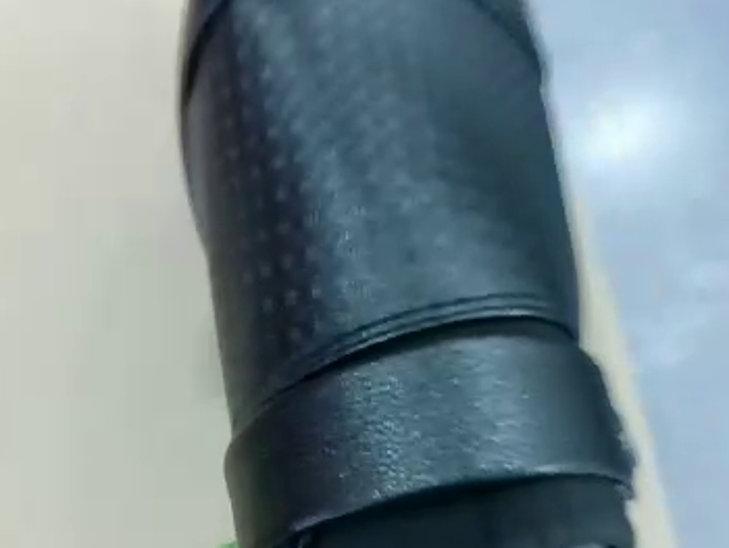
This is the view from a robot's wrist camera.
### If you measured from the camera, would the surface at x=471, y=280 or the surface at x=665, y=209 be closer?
surface at x=471, y=280

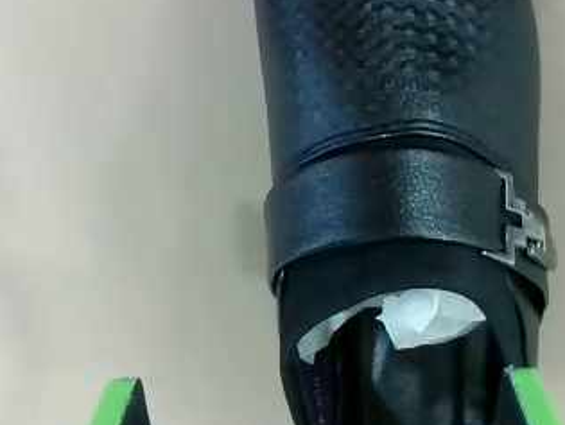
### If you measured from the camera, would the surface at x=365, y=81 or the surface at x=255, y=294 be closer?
surface at x=365, y=81

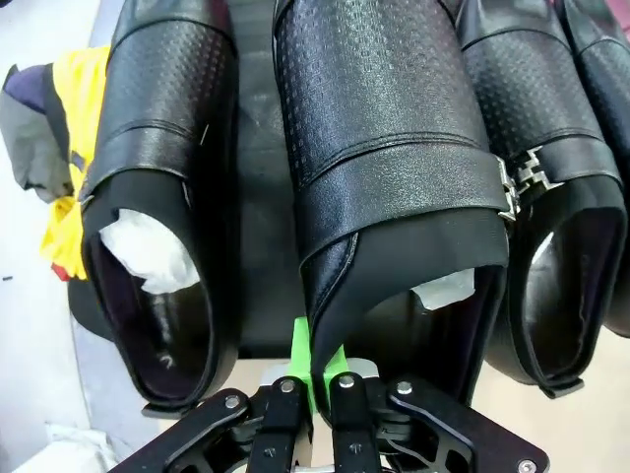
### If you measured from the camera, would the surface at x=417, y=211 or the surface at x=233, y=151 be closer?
surface at x=417, y=211

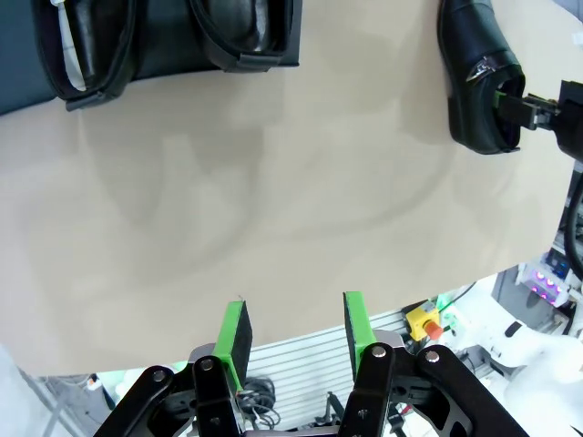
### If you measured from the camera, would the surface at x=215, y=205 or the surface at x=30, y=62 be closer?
surface at x=30, y=62

